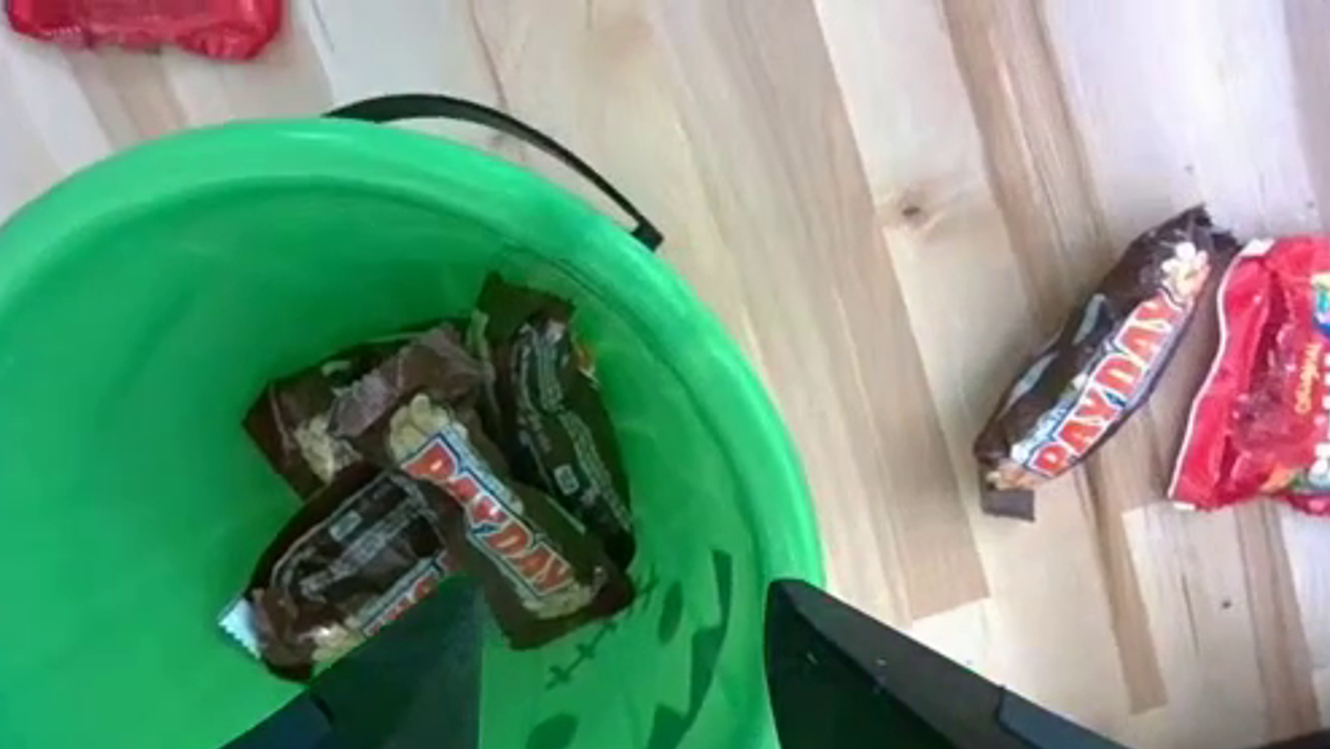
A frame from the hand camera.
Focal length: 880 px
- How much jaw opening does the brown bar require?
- Just about 0.028 metres.
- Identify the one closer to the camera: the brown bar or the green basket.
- The green basket is closer to the camera.
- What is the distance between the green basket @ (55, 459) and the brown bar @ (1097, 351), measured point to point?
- About 0.254 metres, straight-line.
